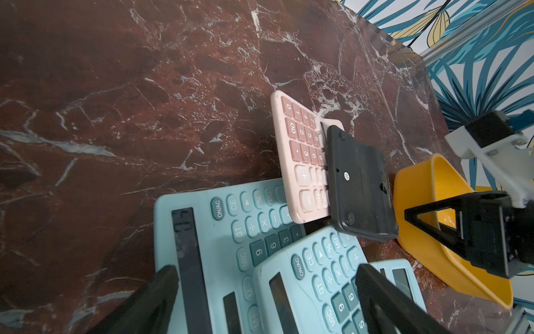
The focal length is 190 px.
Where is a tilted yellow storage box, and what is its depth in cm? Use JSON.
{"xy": [415, 190], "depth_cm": 28.3}
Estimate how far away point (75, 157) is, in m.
0.142
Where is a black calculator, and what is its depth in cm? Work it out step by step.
Position in the image: (358, 182)
Edge pixels: (356, 139), (366, 238)
Span in the image = sqrt((366 - 356)^2 + (238 - 139)^2) = 100 px
Actual span ≈ 11.4 cm
Depth = focal length * actual span / span in the image = 190 * 11.4 / 100 = 21.7 cm
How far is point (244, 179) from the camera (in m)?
0.204
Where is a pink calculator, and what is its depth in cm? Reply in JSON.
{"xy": [297, 156], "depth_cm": 17.0}
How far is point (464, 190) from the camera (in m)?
0.347
